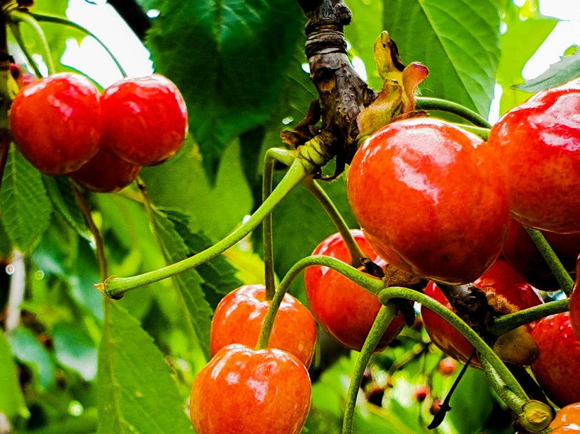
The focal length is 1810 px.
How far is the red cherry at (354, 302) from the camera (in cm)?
36.5
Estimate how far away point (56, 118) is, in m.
0.416
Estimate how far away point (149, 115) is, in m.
0.419
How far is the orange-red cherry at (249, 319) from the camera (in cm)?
36.8
